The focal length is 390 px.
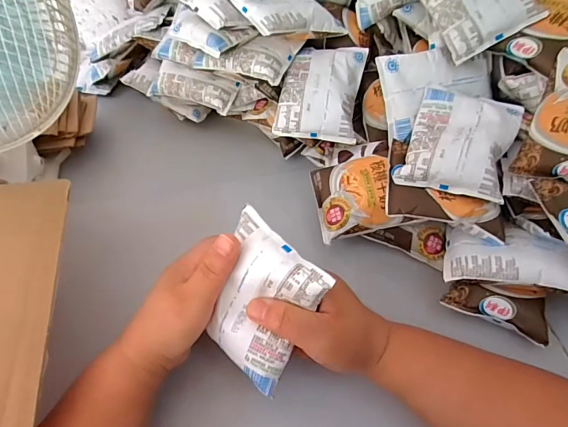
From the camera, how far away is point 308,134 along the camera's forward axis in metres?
0.46

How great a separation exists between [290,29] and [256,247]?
0.28 meters

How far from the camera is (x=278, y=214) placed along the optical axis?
483 millimetres

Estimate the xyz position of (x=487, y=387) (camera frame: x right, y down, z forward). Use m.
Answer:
(0.149, 0.128, 0.280)

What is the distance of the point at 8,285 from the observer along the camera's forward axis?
30.2 cm

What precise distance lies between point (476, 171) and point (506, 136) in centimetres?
5.5

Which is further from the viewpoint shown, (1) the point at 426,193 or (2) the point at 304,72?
(2) the point at 304,72

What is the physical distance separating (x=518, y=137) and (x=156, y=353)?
15.25 inches

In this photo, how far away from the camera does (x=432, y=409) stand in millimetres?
290

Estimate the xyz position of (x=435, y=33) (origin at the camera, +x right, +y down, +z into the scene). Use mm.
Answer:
(168, -200, 435)

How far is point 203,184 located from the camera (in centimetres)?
49.8

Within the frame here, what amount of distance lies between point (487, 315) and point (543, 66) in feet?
0.83

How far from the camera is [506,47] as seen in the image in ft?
1.34

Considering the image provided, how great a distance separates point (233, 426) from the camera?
323 mm

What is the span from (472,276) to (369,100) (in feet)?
0.82

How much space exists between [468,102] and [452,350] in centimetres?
24.7

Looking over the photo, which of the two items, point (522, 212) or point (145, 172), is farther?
point (145, 172)

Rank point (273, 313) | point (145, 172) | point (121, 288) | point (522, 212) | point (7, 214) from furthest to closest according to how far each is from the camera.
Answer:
point (145, 172)
point (121, 288)
point (522, 212)
point (7, 214)
point (273, 313)

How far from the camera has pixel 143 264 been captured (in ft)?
1.49

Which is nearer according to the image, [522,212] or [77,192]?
[522,212]

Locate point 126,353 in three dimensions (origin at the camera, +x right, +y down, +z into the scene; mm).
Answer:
(-119, 105, 289)

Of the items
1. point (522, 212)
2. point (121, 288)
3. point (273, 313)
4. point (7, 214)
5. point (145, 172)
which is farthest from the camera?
point (145, 172)

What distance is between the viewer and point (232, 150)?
1.732 ft
